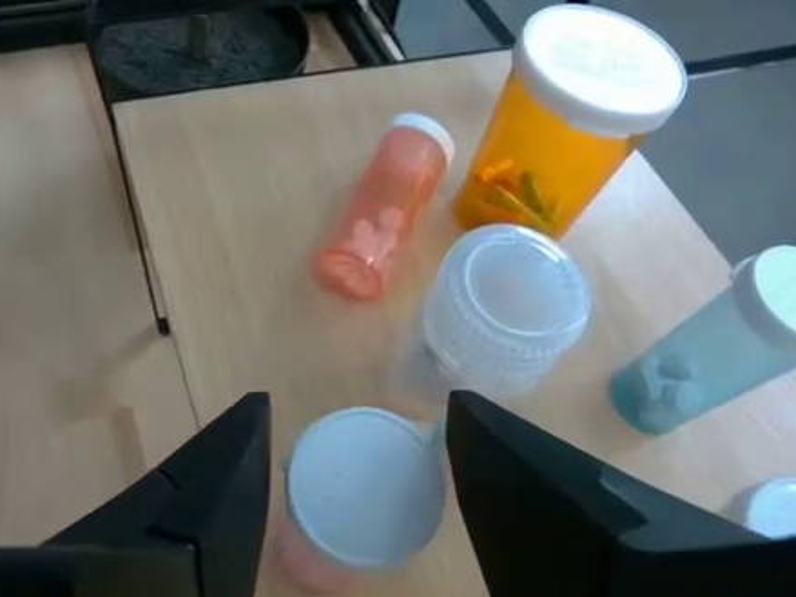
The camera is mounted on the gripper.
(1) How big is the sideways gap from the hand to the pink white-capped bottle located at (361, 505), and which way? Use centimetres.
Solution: I'd say 0.4 cm to the left.
